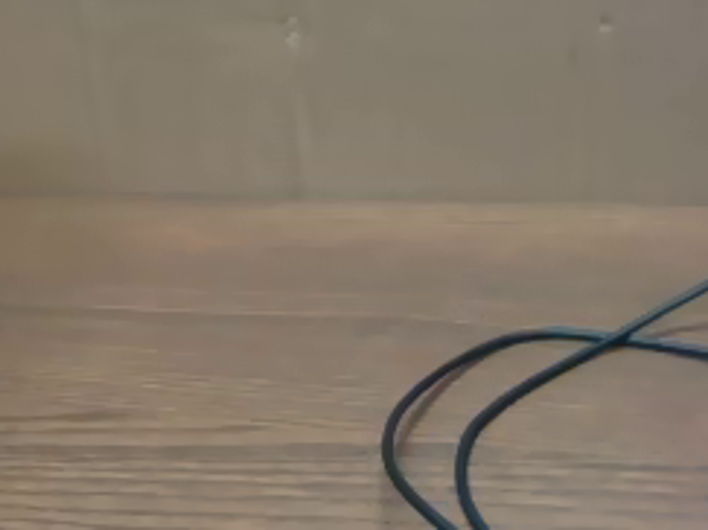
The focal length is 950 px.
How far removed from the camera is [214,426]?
0.433m

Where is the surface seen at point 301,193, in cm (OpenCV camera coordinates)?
(-3.9, -5.1, 66.4)

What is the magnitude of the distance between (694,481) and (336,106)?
0.341 metres

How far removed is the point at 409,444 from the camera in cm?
41.7

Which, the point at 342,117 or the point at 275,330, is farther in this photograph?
the point at 342,117

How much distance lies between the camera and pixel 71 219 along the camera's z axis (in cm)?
65.5

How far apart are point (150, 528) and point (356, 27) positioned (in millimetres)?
357

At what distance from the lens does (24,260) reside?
601 millimetres

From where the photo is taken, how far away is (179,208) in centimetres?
66.5

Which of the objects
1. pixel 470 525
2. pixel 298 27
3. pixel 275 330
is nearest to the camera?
pixel 470 525

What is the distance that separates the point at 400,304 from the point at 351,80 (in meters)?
0.176

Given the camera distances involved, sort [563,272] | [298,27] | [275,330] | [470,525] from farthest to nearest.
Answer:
1. [298,27]
2. [563,272]
3. [275,330]
4. [470,525]

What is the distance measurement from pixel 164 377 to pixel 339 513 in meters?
0.135

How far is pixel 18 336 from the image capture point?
0.515 meters

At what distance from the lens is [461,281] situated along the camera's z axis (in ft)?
1.785

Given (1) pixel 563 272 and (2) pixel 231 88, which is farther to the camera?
(2) pixel 231 88

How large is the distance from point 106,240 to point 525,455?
0.334m

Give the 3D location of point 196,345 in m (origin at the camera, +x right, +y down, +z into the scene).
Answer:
(-0.084, 0.042, 0.497)

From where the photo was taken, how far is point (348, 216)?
0.631m

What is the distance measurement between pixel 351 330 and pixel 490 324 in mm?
72

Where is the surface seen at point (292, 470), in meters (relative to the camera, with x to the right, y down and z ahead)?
(-0.027, 0.087, 0.404)

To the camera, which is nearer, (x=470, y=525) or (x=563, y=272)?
(x=470, y=525)

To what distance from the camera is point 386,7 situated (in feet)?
1.965
